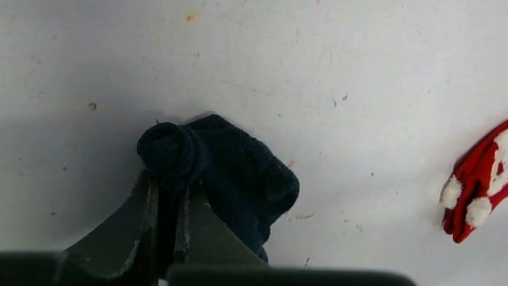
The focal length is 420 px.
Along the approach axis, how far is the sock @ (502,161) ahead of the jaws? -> Around 10.1 centimetres
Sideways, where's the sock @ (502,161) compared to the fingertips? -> 23.4 centimetres right
